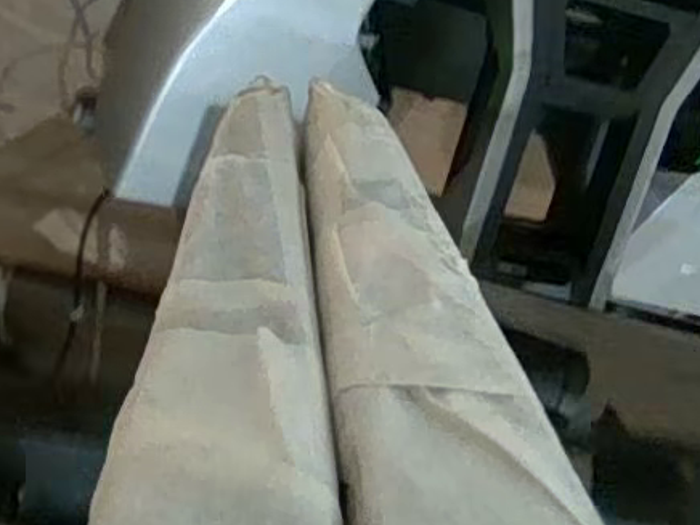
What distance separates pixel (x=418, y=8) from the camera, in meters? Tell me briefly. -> From the lens, pixel (x=418, y=8) is about 0.704 m away.
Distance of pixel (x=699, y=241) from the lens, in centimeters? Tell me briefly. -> The range from the camera to pixel (x=699, y=241) is 88.2 cm.
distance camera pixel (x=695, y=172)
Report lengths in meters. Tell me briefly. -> From the viewpoint of this photo, pixel (x=695, y=172) is 0.811 m away.
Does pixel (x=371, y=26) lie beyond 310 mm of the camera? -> yes
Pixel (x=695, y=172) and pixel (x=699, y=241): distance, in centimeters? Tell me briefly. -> Straight-line distance, pixel (x=695, y=172) to pixel (x=699, y=241): 8.9 cm.
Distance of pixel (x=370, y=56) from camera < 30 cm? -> no
